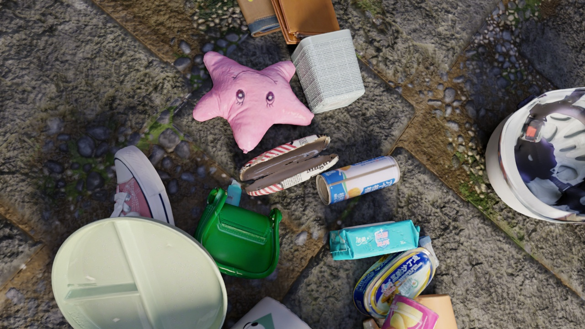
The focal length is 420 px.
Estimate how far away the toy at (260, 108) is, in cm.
67.7
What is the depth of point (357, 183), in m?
0.680
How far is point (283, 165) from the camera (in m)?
0.641
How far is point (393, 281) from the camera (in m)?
0.666
